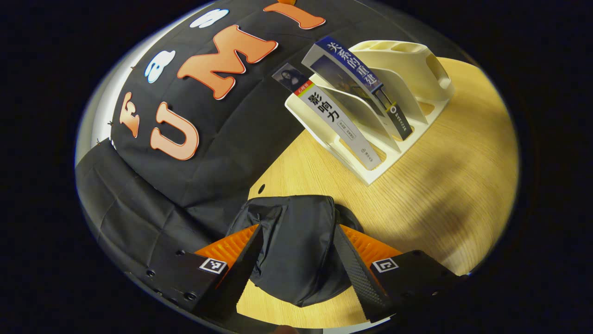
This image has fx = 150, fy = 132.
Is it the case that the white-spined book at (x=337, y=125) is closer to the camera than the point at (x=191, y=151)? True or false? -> true
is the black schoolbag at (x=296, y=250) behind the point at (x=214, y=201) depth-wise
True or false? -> false
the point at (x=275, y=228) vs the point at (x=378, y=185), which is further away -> the point at (x=275, y=228)
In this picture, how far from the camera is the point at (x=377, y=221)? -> 7.5 inches
